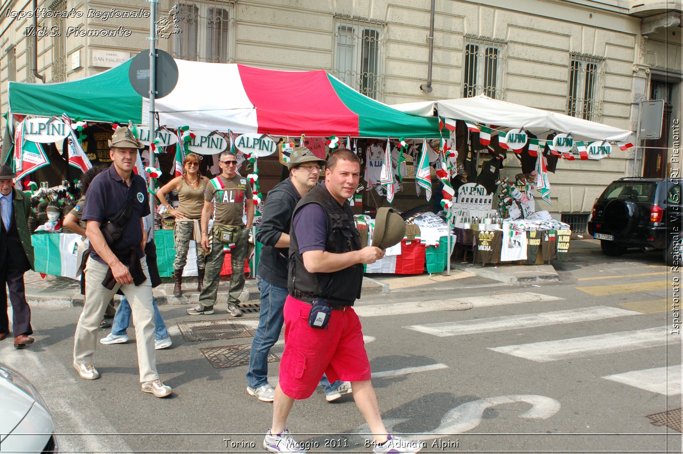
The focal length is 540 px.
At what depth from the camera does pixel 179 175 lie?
26.8 ft

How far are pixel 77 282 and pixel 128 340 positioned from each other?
10.1ft

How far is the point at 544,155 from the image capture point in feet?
39.9

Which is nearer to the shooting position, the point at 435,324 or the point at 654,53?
the point at 435,324

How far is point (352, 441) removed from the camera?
3570 mm

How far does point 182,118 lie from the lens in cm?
802

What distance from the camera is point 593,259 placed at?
12.6 metres

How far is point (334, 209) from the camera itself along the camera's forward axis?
313 cm

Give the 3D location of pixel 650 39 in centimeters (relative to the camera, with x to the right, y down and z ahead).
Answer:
(1003, -610, 1755)

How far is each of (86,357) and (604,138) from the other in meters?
10.3

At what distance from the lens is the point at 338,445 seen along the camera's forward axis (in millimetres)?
3533

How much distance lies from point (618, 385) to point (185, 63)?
8.13m

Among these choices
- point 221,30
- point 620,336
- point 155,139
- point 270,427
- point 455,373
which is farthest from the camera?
point 221,30

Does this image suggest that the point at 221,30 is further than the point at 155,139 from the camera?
Yes

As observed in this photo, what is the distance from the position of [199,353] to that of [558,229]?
8367 mm

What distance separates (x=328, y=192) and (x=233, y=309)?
13.4 ft

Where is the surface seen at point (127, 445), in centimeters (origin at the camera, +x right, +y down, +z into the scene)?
(-136, 138, 342)

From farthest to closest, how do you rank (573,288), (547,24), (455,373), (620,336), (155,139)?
(547,24) > (573,288) > (155,139) > (620,336) > (455,373)

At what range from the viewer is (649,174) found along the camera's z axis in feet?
60.5

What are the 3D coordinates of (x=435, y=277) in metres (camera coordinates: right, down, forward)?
(1.70, 0.91, 9.77)

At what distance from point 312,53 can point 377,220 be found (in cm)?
1072

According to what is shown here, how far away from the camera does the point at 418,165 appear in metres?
9.73

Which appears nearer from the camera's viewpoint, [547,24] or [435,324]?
[435,324]
